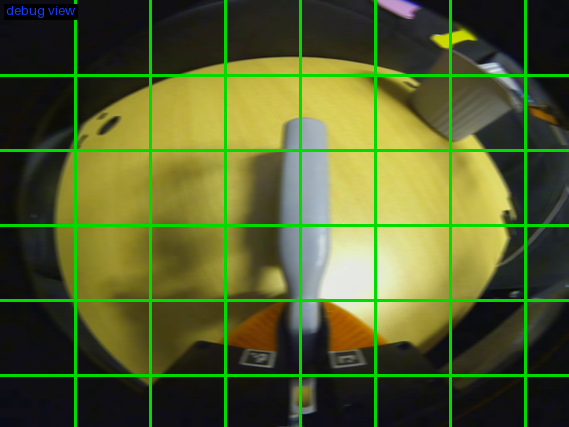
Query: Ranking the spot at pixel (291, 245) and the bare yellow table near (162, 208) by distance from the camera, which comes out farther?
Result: the bare yellow table near (162, 208)
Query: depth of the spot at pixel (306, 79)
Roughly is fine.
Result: 26 cm
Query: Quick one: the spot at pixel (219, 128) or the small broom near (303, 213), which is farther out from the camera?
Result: the spot at pixel (219, 128)
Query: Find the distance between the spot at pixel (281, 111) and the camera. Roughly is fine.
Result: 23 cm
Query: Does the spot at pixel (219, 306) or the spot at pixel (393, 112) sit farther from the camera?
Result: the spot at pixel (393, 112)
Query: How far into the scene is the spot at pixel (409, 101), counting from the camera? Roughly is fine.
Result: 28 cm
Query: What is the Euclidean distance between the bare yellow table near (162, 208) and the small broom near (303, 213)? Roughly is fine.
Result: 16 cm
